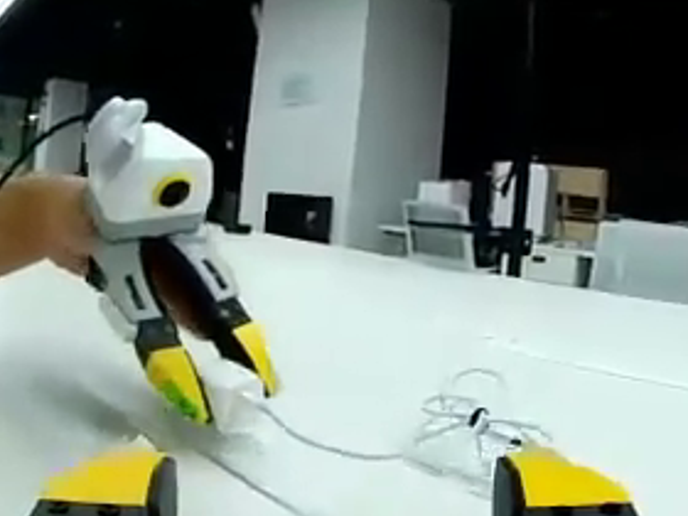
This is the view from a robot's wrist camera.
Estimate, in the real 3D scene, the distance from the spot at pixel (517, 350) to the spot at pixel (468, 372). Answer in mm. 123
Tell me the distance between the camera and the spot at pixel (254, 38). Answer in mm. 3704
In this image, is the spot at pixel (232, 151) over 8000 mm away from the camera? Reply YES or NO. NO
